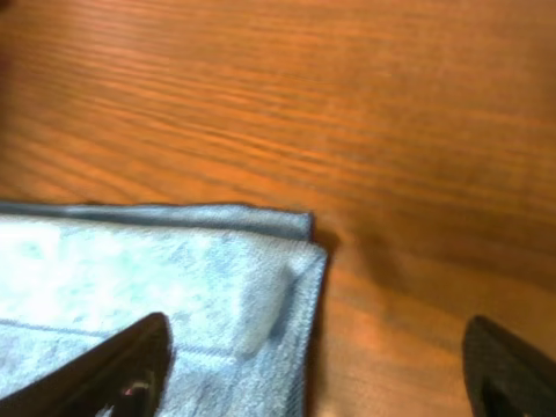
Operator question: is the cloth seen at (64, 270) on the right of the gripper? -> no
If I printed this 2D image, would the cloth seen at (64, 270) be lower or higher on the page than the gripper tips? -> higher
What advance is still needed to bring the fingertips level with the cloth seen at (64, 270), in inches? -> approx. 3.4 inches
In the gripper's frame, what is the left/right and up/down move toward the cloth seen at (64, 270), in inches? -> left by 5.0 inches and down by 1.5 inches
